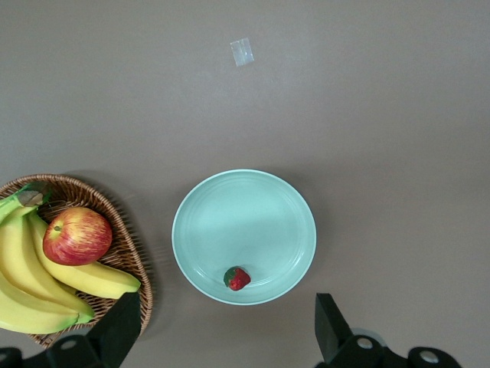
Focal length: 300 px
(1) If the camera image is displayed rotated a half-turn, which side, right or left, would the apple be on relative to the strawberry @ (x=235, y=279)?
Solution: Right.
(2) If the camera were pointing due south, would the strawberry @ (x=235, y=279) be west or east of the apple?
Solution: West.
(3) With a single light equally far from each, which of the pale mint plate @ (x=243, y=218) or the apple would shade a tinier patch of the surface behind it?
Solution: The apple.
